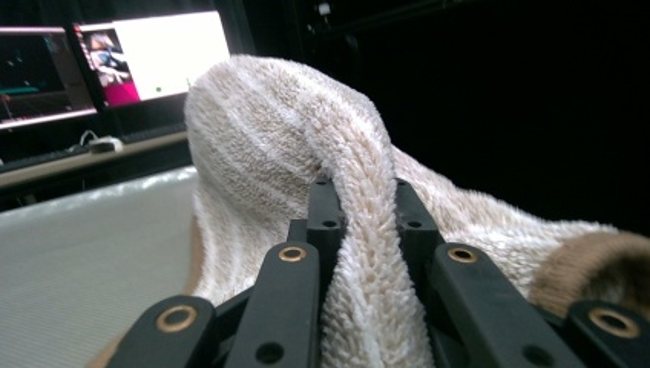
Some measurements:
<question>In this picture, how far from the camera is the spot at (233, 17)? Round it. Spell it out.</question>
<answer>One hundred thirty-nine centimetres</answer>
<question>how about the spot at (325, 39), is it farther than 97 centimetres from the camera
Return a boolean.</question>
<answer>True</answer>
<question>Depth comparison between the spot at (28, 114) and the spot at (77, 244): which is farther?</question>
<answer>The spot at (28, 114)</answer>
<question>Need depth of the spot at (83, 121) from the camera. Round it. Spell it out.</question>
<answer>One hundred fifty-two centimetres</answer>
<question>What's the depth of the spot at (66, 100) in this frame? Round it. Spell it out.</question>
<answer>One hundred thirty-four centimetres</answer>
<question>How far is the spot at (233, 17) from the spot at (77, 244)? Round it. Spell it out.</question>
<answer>One hundred thirty-nine centimetres</answer>
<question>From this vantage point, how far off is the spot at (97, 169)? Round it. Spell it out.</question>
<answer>One hundred eleven centimetres</answer>
